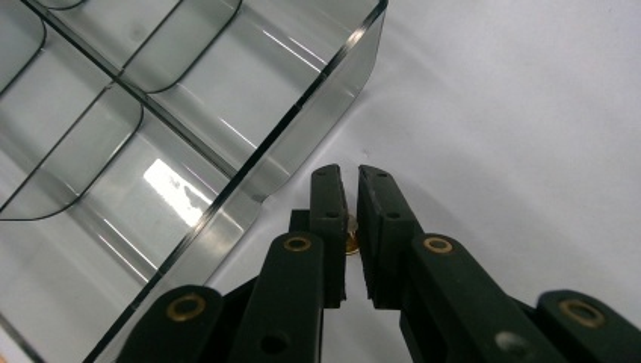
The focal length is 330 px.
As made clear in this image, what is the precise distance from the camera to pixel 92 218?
12.6 centimetres

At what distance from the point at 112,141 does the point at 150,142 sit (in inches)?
0.64

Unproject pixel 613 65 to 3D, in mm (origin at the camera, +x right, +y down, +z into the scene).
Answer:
(106, -42, 118)

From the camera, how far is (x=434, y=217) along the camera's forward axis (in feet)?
0.383

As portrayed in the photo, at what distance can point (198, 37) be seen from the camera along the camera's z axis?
13.2 cm

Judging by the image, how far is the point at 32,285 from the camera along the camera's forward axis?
0.125 metres

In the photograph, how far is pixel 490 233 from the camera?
114mm

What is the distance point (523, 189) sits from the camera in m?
0.115

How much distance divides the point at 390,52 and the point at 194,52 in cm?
7.8

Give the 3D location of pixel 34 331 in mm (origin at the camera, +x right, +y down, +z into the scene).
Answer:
(-108, 57, 124)

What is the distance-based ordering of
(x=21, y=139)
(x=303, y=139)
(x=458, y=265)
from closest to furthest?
(x=458, y=265) → (x=303, y=139) → (x=21, y=139)

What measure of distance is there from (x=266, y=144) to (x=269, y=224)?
0.049 m

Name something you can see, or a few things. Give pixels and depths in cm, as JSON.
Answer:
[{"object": "box", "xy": [227, 152], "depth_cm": 12.4}]

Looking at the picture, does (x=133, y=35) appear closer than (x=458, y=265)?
No

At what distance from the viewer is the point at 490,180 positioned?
117 millimetres

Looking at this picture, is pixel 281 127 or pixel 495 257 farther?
pixel 495 257

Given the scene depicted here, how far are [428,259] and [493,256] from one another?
0.064 metres

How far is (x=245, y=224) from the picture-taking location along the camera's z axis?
0.395 feet
